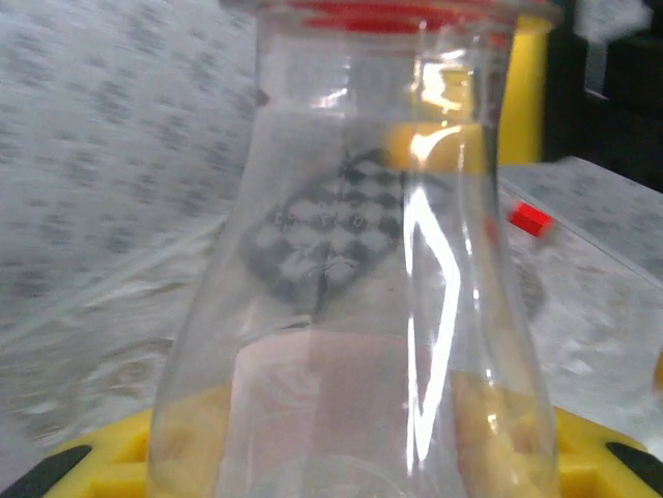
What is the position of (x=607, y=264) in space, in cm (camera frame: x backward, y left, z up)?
(-66.1, -44.5, -2.4)

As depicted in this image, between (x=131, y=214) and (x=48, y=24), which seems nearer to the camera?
(x=48, y=24)

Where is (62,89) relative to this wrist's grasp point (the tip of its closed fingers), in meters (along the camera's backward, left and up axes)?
(-0.312, 0.278, 0.196)

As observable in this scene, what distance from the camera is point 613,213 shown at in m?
0.715

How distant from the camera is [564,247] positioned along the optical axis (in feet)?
2.214

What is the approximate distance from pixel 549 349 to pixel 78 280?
661 millimetres

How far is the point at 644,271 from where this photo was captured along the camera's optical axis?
2.184 feet

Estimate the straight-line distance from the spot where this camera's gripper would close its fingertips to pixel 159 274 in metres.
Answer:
0.552

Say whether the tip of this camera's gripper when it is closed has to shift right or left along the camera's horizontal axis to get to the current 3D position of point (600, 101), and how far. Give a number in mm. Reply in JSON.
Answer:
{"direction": "right", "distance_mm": 96}

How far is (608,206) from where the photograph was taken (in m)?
0.716

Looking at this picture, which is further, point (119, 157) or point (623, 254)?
point (623, 254)

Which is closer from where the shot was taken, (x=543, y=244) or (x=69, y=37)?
(x=69, y=37)

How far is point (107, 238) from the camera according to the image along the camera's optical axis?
1.815ft

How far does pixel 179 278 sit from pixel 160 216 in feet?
0.321

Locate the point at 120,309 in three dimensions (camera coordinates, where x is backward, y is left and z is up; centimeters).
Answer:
(-54.3, 29.0, -8.1)

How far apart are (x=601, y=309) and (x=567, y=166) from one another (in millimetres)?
279

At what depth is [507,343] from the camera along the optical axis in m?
0.558

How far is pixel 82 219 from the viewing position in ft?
1.671

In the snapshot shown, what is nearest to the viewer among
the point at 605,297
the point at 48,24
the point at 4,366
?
the point at 48,24

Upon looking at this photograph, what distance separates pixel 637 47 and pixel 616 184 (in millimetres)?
677

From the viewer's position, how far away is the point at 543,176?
781mm

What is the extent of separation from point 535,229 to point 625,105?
1.926 feet

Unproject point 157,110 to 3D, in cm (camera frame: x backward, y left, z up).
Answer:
(-49.0, 21.7, 16.9)

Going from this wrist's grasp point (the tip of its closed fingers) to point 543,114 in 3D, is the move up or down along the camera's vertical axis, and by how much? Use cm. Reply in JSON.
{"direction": "up", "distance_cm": 8.5}

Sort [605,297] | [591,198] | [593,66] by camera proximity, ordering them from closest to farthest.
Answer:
[593,66] → [605,297] → [591,198]

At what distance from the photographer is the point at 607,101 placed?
5.75 inches

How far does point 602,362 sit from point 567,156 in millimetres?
509
